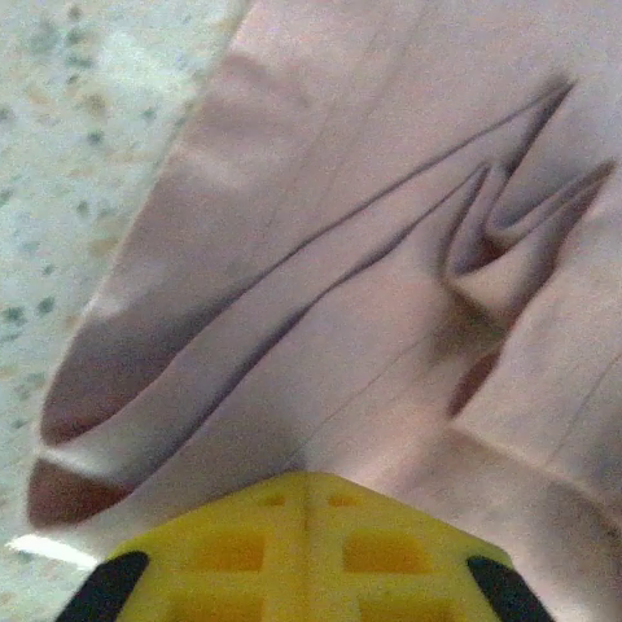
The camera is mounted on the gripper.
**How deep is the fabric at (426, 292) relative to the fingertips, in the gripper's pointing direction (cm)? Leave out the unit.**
2.0

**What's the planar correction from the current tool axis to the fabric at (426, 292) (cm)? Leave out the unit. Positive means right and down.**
2.3, -3.2

